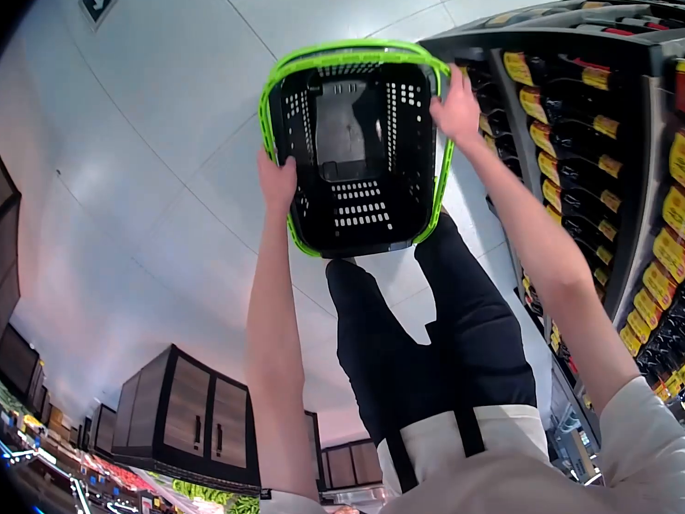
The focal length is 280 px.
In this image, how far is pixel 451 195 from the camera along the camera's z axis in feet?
3.920

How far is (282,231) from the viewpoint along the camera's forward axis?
410mm

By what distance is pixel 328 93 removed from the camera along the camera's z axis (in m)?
0.858

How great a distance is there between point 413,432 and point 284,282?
13.03 inches

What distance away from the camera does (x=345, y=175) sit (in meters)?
1.003

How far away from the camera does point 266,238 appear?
15.47 inches

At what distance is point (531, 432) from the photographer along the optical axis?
1.069 feet

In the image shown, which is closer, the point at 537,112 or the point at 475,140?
the point at 475,140

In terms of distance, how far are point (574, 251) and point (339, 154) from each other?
2.807ft

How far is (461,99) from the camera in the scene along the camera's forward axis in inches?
14.22

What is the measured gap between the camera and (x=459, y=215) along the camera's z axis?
1246 millimetres

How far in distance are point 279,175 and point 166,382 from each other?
71.46 inches

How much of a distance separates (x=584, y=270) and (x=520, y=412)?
0.973ft

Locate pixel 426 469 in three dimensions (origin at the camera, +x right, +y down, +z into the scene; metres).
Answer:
(0.118, 0.344, 0.346)

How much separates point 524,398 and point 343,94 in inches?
39.64

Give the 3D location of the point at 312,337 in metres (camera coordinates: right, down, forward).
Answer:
(-0.262, 0.669, 2.293)

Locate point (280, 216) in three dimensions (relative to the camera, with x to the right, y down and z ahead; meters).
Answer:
(-0.094, -0.060, 0.414)

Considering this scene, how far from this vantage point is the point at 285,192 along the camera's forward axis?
0.435 metres

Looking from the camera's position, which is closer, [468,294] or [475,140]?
[475,140]

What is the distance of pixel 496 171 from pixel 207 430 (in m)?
2.215
